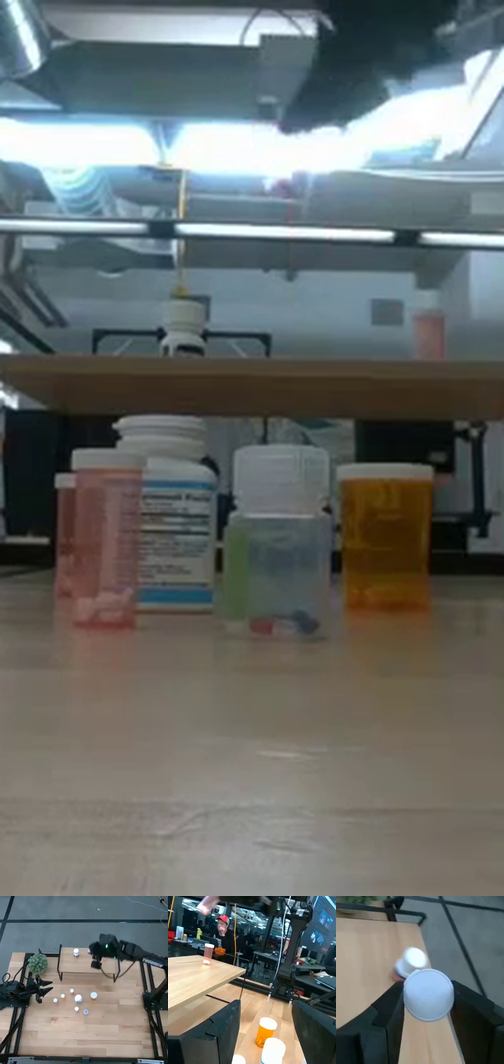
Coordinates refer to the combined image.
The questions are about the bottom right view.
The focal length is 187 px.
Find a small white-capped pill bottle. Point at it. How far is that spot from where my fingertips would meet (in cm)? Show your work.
Where the fingertips would meet: at (426, 992), depth ≈ 10.9 cm
Small white-capped pill bottle: at (428, 994), depth ≈ 9.2 cm
Forward = object depth − fingertip depth = 9.2 − 10.9 = -1.7 cm
Right of the fingertips ≈ 0.0 cm
Down from the fingertips ≈ -0.2 cm
Distance = √(forward² + right² + down²) = √((-1.7)² + 0.0² + (-0.2)²) = 1.7 cm
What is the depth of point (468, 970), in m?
1.579
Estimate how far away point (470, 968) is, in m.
1.600
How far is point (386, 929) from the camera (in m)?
0.351
